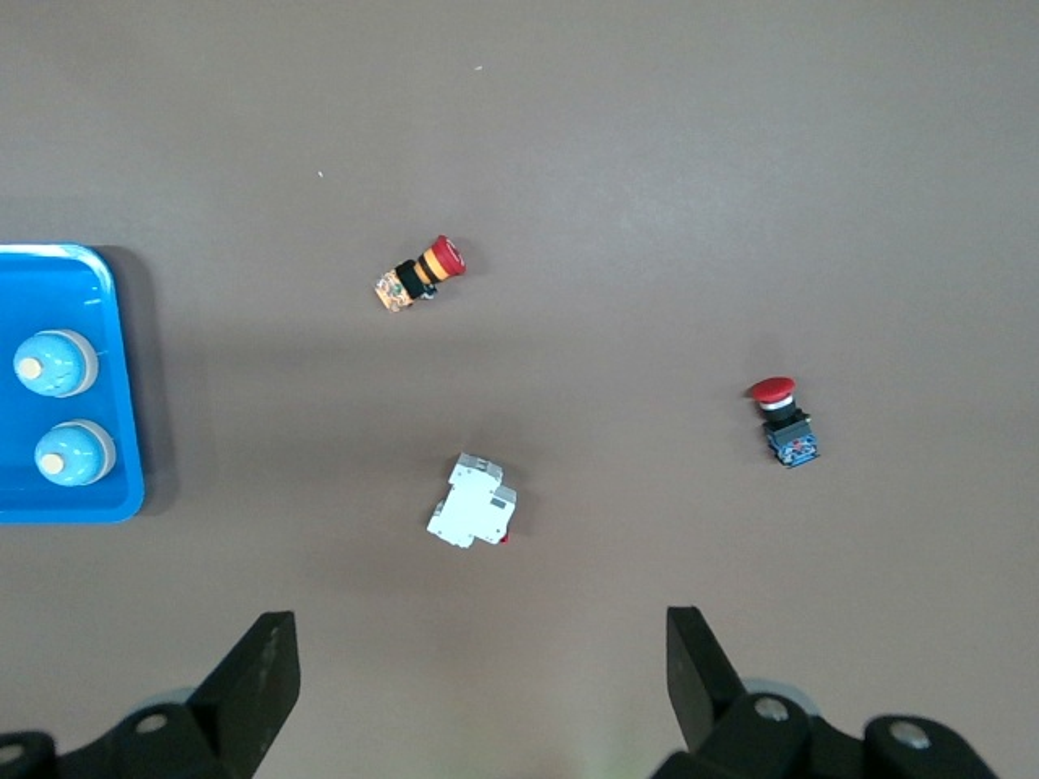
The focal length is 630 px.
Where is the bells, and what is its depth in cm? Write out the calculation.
Location: (54, 362)
Opposite edges: (56, 330), (56, 396)
Size in pixels = 396 − 330 = 66 px
Physical size ≈ 6.2 cm
Distance from the camera = focal length × physical size ÷ size in pixels = 630 × 6.2 ÷ 66 = 59.2 cm
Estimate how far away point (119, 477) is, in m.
0.620
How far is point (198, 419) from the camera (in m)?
0.611
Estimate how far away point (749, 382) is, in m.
0.585
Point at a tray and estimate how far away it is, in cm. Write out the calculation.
Location: (98, 505)
Opposite edges: (73, 244), (73, 523)
Size in pixels = 523 − 244 = 279 px
Physical size ≈ 26.6 cm
Distance from the camera = focal length × physical size ÷ size in pixels = 630 × 26.6 ÷ 279 = 60.1 cm
